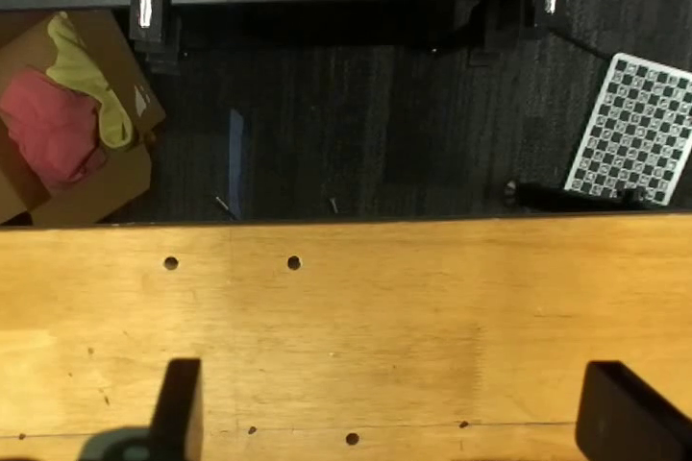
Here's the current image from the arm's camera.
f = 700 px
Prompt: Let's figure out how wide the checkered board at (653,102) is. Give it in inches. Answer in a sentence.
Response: The checkered board at (653,102) is approximately 7.6 in in width.

